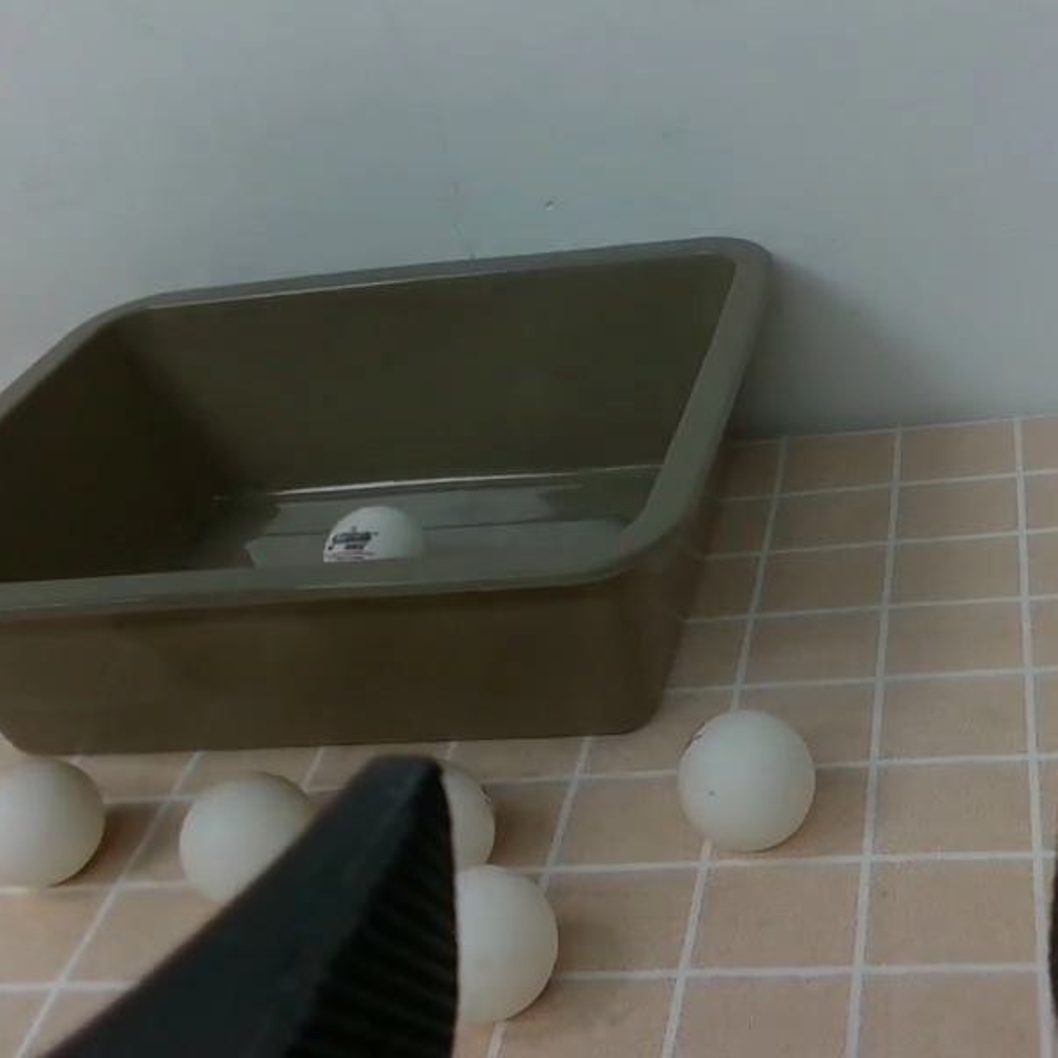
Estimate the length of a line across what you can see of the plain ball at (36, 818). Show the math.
True size: about 4.0 cm
Edges: (36, 758), (36, 887)
Size in the image = 887 - 758 = 129 px
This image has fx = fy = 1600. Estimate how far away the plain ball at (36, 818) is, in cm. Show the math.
Distance = focal length * true size / size in the image = 1600 * 4.0 / 129 = 49.6 cm
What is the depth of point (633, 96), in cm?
61.5
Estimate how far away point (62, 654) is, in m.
0.525
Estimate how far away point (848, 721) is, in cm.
51.0
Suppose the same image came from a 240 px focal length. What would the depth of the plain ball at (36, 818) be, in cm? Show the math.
Distance = focal length * true size / size in the image = 240 * 4.0 / 129 = 7.4 cm
